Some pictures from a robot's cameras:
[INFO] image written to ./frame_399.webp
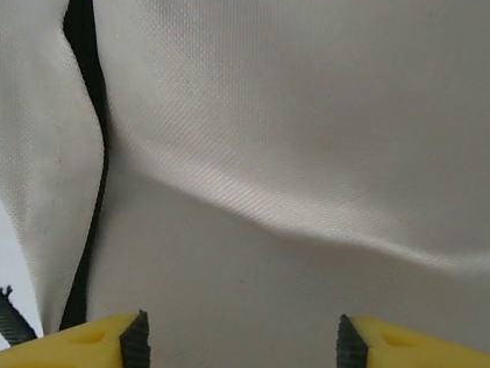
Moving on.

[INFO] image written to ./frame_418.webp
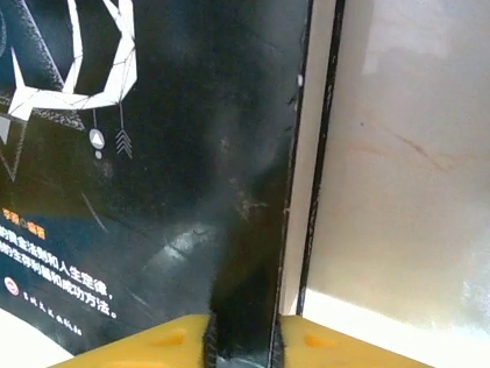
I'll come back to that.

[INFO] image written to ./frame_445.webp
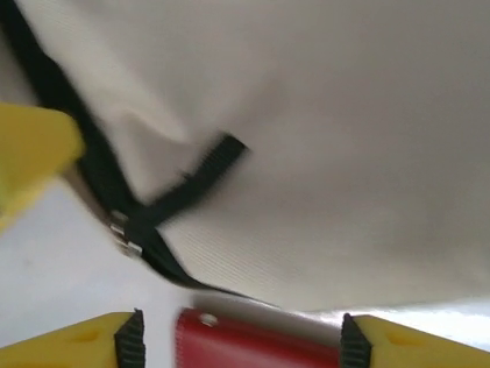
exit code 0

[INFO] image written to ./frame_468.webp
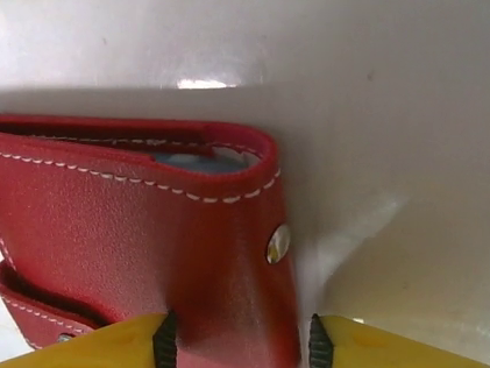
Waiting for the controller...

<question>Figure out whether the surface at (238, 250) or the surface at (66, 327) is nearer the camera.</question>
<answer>the surface at (238, 250)</answer>
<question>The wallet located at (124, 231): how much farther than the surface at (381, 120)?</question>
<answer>20 mm</answer>
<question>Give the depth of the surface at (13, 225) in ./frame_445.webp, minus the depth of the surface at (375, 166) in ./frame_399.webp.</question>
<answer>155 mm</answer>
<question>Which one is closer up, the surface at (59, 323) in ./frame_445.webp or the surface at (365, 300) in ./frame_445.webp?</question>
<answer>the surface at (365, 300) in ./frame_445.webp</answer>
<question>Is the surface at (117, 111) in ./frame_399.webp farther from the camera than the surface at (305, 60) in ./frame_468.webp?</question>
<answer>yep</answer>
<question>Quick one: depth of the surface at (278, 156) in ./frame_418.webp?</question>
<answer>76 mm</answer>
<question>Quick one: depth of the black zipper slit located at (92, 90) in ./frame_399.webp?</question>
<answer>136 mm</answer>
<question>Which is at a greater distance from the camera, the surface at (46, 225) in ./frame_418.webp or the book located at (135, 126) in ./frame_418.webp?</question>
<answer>the surface at (46, 225) in ./frame_418.webp</answer>
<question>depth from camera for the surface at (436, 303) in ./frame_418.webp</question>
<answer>89 mm</answer>
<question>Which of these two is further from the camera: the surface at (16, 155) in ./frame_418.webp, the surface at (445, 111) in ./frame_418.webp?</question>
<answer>the surface at (16, 155) in ./frame_418.webp</answer>
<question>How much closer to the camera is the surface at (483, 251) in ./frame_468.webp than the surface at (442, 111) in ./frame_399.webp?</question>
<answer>35 mm</answer>
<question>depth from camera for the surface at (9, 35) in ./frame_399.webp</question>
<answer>133 mm</answer>
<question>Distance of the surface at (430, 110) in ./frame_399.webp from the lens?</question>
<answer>108 mm</answer>
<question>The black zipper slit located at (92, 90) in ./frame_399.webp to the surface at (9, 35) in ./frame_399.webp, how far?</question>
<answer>29 mm</answer>
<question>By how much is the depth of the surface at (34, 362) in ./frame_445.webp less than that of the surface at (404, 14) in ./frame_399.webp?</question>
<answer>31 mm</answer>
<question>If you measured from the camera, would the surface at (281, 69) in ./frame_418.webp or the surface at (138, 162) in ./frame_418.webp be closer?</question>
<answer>the surface at (281, 69) in ./frame_418.webp</answer>
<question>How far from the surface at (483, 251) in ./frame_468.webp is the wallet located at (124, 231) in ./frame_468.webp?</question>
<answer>62 mm</answer>
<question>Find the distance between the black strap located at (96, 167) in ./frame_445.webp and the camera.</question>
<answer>179 mm</answer>
